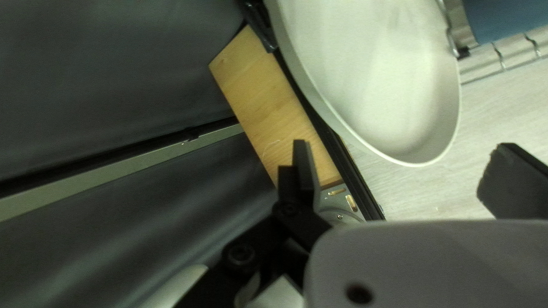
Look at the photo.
Query: From where this photo was taken, how far away is the surface at column 165, row 80?
Result: 524 mm
Query: From where this photo was taken, how far away is the surface at column 483, row 228?
Result: 79 mm
Query: From where this photo was taken, how far away is the surface at column 524, row 90?
Result: 335 mm
Query: From where this photo was taken, how far away is the surface at column 77, row 16?
Result: 332 mm
